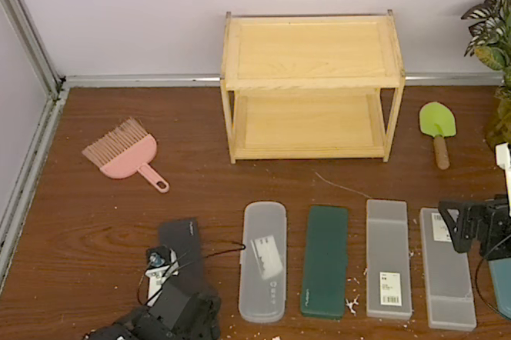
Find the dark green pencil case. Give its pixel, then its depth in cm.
(324, 288), 90.4 cm
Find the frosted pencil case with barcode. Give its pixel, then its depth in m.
(387, 221), 0.988 m
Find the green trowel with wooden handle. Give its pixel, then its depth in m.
(437, 121), 1.157 m
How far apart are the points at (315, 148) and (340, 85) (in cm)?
19.5
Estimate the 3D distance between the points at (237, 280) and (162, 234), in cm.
15.8
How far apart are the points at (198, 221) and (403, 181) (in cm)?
39.8
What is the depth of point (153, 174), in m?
1.075
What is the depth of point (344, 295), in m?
0.899
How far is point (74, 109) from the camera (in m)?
1.203
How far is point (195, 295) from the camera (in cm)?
65.5
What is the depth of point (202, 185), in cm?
106.0
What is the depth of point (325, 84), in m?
0.941
